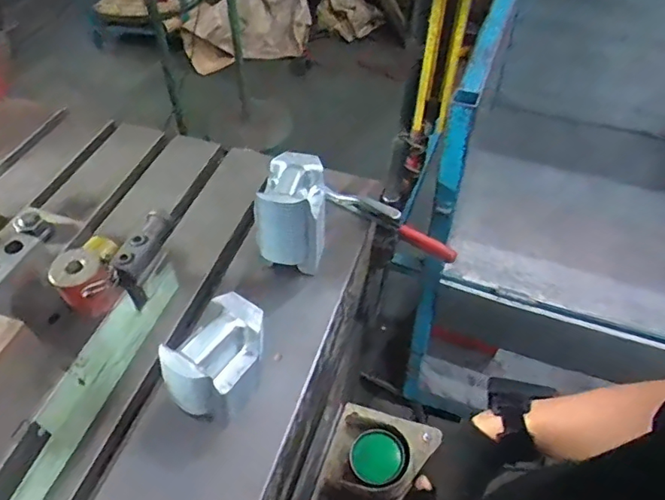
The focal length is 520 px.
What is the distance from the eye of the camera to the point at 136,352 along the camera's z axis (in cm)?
65.7

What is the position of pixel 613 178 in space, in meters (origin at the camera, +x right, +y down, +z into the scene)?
(0.707, -0.179, 1.306)

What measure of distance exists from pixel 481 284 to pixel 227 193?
1.824 feet

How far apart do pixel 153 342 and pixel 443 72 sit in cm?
58.2

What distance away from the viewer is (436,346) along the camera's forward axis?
64.60 inches

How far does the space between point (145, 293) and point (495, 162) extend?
977mm

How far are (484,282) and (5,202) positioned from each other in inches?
35.74

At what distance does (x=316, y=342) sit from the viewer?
682 mm

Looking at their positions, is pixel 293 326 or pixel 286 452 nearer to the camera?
pixel 286 452

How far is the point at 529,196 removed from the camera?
1.342 metres

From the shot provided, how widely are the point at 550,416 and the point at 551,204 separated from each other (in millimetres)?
966

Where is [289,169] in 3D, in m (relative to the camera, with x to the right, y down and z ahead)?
(-0.056, -0.105, 0.682)

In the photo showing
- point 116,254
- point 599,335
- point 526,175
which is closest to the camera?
point 116,254

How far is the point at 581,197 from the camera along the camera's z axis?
4.275ft

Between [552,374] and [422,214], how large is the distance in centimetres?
68.5

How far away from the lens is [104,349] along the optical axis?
0.586 meters

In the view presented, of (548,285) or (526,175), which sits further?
(526,175)

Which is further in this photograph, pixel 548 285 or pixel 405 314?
pixel 405 314

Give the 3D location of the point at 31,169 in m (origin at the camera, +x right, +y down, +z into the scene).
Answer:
(-0.537, -0.144, 0.928)

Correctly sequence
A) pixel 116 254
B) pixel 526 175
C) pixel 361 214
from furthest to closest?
1. pixel 526 175
2. pixel 361 214
3. pixel 116 254

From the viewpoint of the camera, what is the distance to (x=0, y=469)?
19.00 inches

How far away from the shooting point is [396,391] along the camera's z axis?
1.657m

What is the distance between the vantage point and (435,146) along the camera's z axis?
93.6 centimetres
